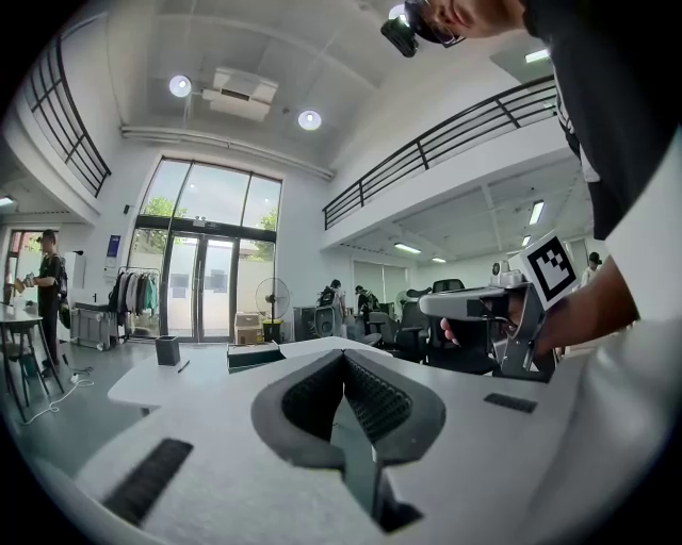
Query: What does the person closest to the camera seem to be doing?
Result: They seem to be operating a hand-held gripper device with a square black-and-white marker on it, over a table.
Query: How far is the box at 253,354 from me, looking through this camera?
Result: 67cm
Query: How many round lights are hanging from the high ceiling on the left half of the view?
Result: Two
Query: Determine whether point 352,217 or point 378,202 is closer to the camera.
Result: point 378,202
Query: What is the distance between the camera and point 345,177?
Result: 425cm
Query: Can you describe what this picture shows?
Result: A fisheye view over a white table with dark gripper fingers in front, a person holding a device with a black-and-white marker on the right, and a bright, high-ceilinged workspace with glass doors, railed balconies, chairs and several people behind.
Query: So how far away from us is point 329,188 in this picture?
Result: 491cm
